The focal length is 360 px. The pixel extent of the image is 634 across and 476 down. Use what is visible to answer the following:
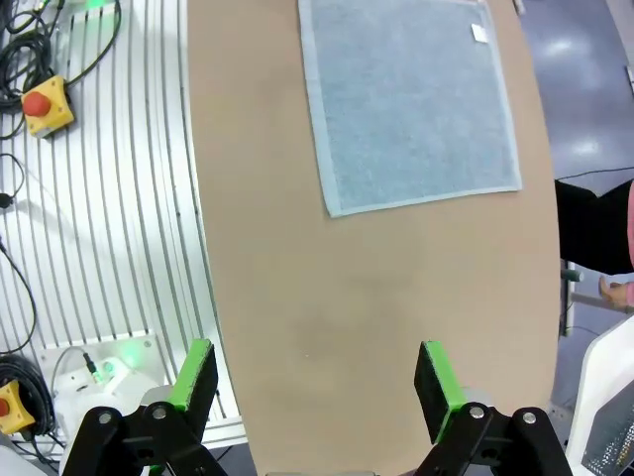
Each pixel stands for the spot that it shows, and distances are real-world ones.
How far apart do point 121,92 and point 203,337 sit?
0.431m

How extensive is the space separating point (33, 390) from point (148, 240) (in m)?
0.364

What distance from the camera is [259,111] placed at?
42.1cm

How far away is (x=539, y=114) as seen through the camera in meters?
0.542

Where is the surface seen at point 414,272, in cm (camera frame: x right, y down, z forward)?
(13.4, 3.7, 48.7)

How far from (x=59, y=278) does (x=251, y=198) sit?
37.0 centimetres

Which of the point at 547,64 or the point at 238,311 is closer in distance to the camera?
the point at 238,311

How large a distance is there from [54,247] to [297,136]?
43.5 centimetres

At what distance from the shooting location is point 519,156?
0.529 meters

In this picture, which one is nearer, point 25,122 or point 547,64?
point 25,122

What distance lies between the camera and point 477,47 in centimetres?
50.0

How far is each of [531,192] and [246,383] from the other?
544mm

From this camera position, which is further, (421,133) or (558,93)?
(558,93)

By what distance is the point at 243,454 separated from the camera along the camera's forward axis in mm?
1284

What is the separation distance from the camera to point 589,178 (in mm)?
1791

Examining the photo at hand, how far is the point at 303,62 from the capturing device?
431 mm

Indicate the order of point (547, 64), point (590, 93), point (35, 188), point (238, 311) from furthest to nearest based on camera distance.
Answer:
point (590, 93)
point (547, 64)
point (35, 188)
point (238, 311)

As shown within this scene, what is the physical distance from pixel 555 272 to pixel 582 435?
54.0 cm

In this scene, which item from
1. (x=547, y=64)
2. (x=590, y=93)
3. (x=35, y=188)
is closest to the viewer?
(x=35, y=188)

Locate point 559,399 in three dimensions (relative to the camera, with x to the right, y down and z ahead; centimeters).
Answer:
(158.5, 101.2, 183.0)

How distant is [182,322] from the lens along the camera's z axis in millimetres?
544

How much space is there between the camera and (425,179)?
0.482 metres

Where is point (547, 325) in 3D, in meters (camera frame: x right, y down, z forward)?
(0.433, 0.152, 0.572)
